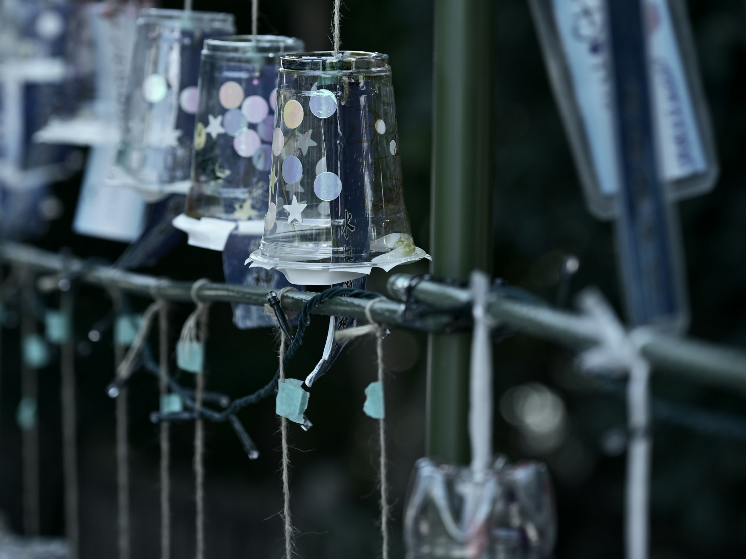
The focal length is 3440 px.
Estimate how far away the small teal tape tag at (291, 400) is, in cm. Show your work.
Edge pixels: (294, 378), (294, 422)
Real size ≈ 2.0 cm
Apparent size = 422 - 378 = 44 px
Distance = focal length · real size / apparent size = 3440 · 2.0 / 44 = 156.4 cm
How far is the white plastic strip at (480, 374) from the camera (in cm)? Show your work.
Edge pixels: (480, 270), (480, 478)
Real size ≈ 9.2 cm
Apparent size = 478 - 270 = 208 px
Distance = focal length · real size / apparent size = 3440 · 9.2 / 208 = 152.2 cm
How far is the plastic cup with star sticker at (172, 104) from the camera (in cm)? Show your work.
Edge pixels: (187, 10), (154, 201)
Real size ≈ 9.6 cm
Apparent size = √((187 - 154)² + (201 - 10)²) = 194 px
Distance = focal length · real size / apparent size = 3440 · 9.6 / 194 = 170.2 cm
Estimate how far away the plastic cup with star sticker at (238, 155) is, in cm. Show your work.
Edge pixels: (254, 35), (220, 250)
Real size ≈ 10.4 cm
Apparent size = √((254 - 220)² + (250 - 35)²) = 218 px
Distance = focal length · real size / apparent size = 3440 · 10.4 / 218 = 164.1 cm
